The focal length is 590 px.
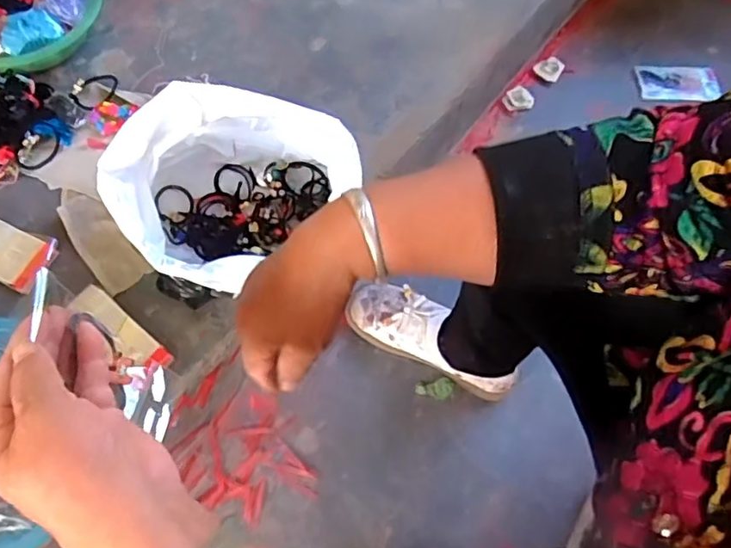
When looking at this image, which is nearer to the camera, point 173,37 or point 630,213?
point 630,213

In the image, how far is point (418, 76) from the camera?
0.851m

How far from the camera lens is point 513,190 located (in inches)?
13.83

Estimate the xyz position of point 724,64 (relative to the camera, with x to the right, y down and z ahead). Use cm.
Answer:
(64.6, -39.3, 117.5)

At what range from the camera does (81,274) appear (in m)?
0.663

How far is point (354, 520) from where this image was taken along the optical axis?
77.8 cm

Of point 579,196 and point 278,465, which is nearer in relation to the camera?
point 579,196

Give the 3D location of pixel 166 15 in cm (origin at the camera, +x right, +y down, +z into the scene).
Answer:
(-31.2, -40.6, 85.0)

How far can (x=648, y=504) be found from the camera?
0.305 meters

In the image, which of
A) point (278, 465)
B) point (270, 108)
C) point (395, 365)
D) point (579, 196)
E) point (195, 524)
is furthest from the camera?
point (395, 365)

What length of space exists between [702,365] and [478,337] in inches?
15.38

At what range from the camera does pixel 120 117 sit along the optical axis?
75.3cm

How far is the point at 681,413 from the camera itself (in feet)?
1.014

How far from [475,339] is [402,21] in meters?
0.514

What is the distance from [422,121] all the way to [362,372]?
36.4 cm

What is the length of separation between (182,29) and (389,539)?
767 millimetres

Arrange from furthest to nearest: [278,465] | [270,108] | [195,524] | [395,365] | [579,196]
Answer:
[395,365], [278,465], [270,108], [579,196], [195,524]

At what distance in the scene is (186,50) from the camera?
0.819m

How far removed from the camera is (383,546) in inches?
30.42

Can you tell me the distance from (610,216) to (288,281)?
0.185 metres

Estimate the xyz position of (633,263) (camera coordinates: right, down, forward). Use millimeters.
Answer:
(149, -8, 368)

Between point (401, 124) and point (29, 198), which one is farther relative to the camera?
point (401, 124)

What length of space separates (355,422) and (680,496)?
56.7 cm
